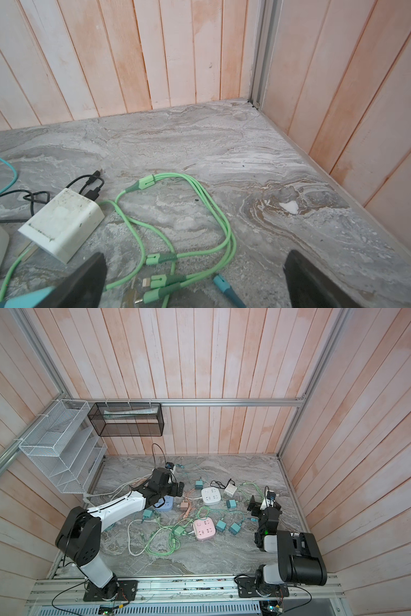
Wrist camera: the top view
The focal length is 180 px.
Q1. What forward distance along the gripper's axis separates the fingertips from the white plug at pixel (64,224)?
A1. about 3.0 in

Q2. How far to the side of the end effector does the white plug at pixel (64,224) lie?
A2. left: 5.1 in

